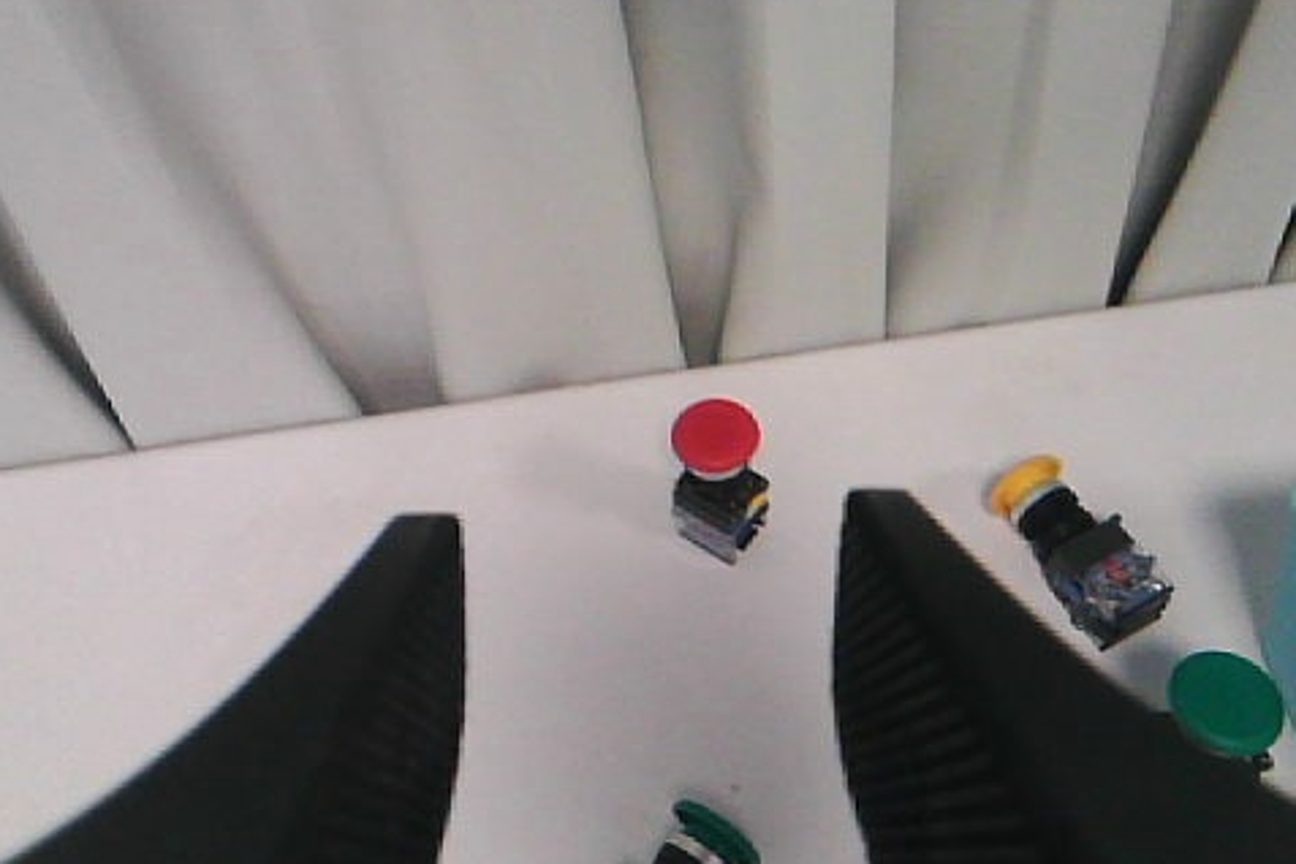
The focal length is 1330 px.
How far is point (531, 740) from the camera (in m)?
0.554
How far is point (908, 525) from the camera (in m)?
0.110
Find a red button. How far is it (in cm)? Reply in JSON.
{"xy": [715, 438], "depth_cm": 56.6}
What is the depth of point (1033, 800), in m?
0.074
